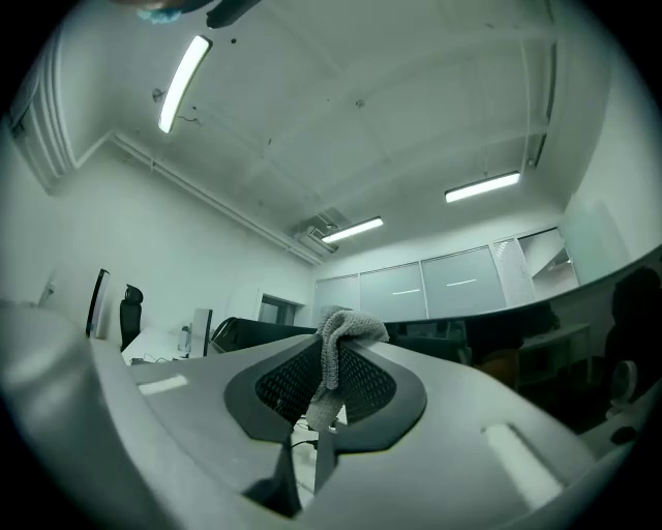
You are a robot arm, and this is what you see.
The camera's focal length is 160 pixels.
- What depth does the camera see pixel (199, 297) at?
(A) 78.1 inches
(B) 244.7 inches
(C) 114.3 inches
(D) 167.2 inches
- (A)
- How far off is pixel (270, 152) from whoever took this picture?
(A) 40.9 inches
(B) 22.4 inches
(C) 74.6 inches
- (C)
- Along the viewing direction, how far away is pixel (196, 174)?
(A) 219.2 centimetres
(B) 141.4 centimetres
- (A)
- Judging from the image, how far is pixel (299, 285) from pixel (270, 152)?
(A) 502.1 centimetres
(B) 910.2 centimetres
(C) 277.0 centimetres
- (C)
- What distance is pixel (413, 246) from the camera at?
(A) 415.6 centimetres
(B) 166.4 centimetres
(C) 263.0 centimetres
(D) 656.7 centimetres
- (C)
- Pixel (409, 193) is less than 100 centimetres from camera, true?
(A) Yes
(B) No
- (B)
